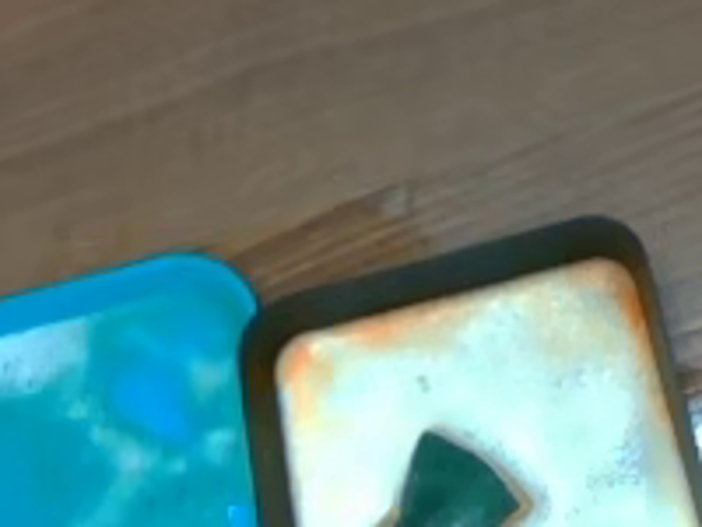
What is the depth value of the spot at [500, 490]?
Its depth is about 0.464 m.

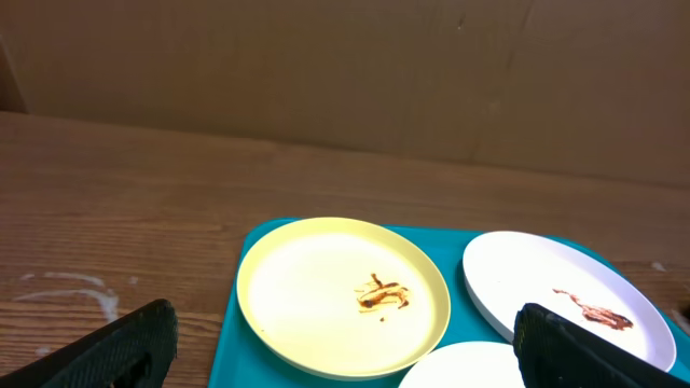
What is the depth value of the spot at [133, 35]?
Its depth is about 0.521 m.

